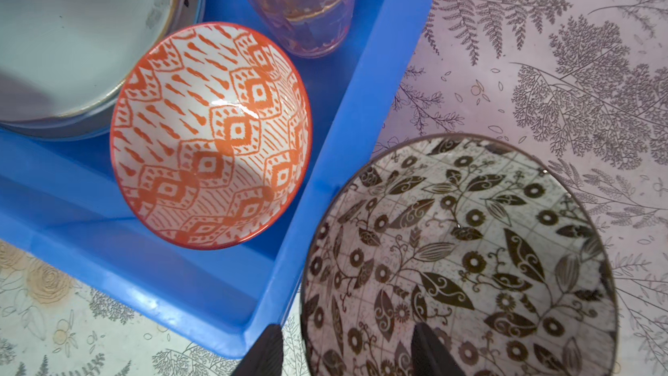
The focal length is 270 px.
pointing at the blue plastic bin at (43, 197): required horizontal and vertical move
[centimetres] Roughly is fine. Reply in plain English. 15 cm left and 2 cm up.
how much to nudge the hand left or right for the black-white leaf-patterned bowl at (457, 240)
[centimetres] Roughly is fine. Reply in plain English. Around 6 cm right.
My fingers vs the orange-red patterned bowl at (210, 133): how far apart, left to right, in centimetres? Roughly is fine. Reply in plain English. Maybe 10 cm left.
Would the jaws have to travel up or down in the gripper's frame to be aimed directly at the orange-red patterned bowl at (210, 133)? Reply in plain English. You'd move up.
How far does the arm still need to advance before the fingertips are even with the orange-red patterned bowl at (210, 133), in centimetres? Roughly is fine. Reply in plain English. 13 cm from the fingertips.
